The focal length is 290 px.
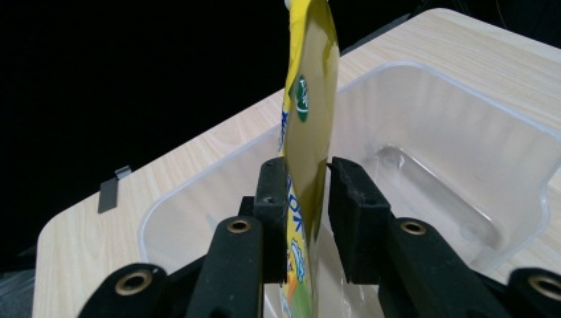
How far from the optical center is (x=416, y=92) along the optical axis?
231 millimetres

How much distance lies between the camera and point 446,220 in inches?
9.20

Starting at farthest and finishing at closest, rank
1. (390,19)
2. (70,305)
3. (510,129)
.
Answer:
1. (390,19)
2. (70,305)
3. (510,129)

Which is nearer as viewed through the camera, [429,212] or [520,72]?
[429,212]

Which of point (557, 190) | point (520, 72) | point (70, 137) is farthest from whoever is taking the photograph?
point (70, 137)

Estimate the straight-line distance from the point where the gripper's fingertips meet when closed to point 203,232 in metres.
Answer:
0.149

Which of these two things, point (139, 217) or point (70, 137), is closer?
point (139, 217)

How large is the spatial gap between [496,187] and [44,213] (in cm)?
114.0

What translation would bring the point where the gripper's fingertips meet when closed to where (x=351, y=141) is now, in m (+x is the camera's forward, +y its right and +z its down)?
(0.151, 0.056, -0.023)

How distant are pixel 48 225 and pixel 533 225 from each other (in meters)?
0.456

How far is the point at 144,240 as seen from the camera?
7.18 inches

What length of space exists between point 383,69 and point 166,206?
192 millimetres

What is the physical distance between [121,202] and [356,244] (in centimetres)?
32.7

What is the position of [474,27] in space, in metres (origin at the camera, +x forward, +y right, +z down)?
(0.368, 0.250, -0.170)

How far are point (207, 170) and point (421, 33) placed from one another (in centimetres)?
35.1

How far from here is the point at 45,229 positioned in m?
0.330

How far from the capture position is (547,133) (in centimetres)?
16.2

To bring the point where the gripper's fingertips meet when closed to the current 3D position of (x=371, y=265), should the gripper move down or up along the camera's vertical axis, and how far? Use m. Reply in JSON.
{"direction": "down", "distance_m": 0.022}

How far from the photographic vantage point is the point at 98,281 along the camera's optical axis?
0.274 m

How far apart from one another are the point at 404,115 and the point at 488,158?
0.074m

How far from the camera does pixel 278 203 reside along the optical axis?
0.073 meters

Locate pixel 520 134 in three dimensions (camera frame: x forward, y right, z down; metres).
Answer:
(0.175, 0.148, -0.015)

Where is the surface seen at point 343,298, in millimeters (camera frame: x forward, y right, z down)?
(217, 48, 106)

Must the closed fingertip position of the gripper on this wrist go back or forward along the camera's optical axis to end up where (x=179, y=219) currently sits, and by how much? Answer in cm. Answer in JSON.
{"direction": "forward", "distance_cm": 9.5}

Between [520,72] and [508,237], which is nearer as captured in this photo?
[508,237]

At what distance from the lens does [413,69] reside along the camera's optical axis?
0.221m

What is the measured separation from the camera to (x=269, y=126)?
1.139ft
